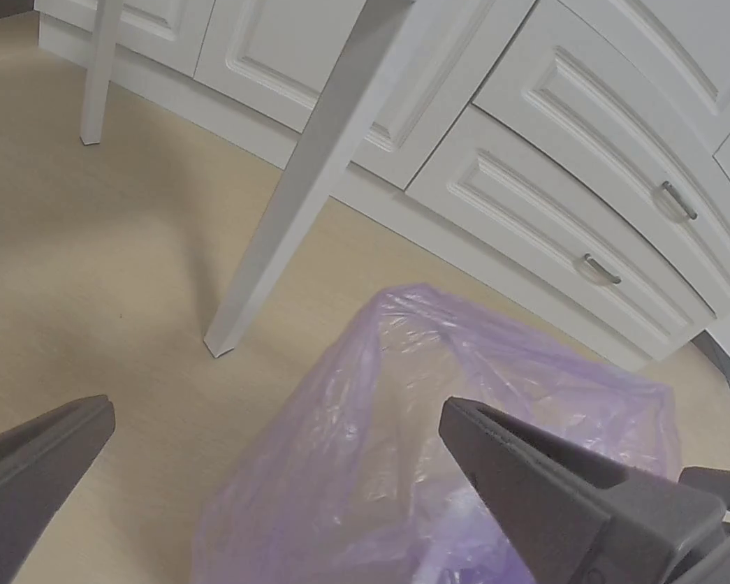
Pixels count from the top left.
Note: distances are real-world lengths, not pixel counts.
The estimated distance from the spot at pixel <166, 272> to the spot at pixel <373, 44> is 0.338 metres.
Between the spot at pixel <567, 202> and the spot at pixel <65, 379>, the distance is 0.715 metres.
A string stretched from the spot at pixel <201, 169> to the spot at pixel <390, 13> would measure 0.454 metres.
